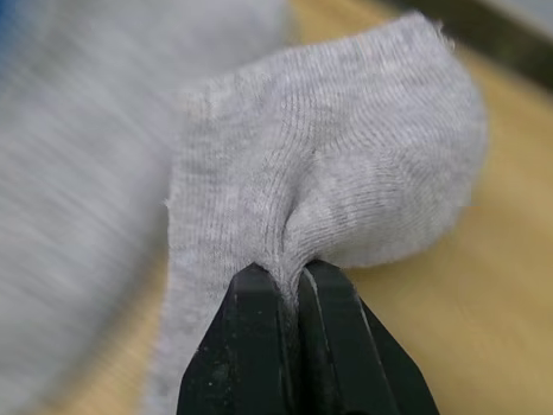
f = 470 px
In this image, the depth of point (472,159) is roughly 11.0 cm.
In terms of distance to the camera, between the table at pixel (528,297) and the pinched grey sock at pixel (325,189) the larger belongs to the table.
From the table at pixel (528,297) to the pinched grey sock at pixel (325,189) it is 7.6 cm.
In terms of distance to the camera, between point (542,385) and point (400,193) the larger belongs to point (542,385).
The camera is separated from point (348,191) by 9.6 cm.
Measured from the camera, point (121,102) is 14.0 cm away.
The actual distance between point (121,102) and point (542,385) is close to 14.5 cm.
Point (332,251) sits 9.7 cm from the camera.
